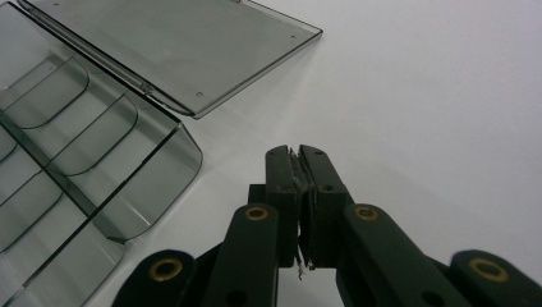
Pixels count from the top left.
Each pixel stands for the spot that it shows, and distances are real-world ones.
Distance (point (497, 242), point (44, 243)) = 23.8 centimeters
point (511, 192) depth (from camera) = 14.1 centimeters
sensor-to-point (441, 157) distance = 15.3 centimeters
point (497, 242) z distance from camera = 13.2 centimeters
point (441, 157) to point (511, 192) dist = 3.6 centimeters
